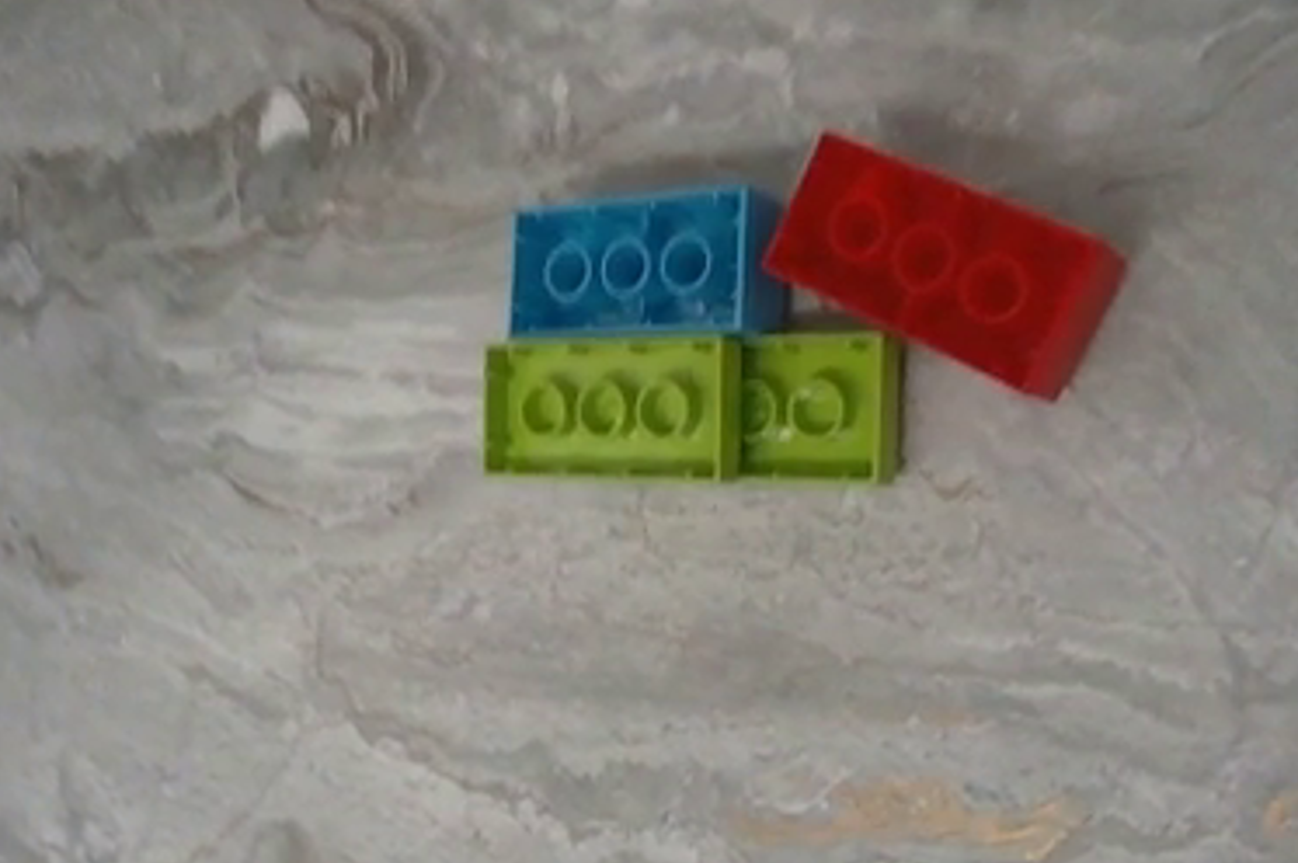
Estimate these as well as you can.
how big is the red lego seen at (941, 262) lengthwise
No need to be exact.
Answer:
about 7 centimetres
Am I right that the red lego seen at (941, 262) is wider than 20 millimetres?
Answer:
yes
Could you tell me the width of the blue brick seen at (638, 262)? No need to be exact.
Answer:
about 3 centimetres
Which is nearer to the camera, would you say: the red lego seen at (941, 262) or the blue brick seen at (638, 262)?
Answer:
the red lego
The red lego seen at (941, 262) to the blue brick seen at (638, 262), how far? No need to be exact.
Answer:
about 7 centimetres
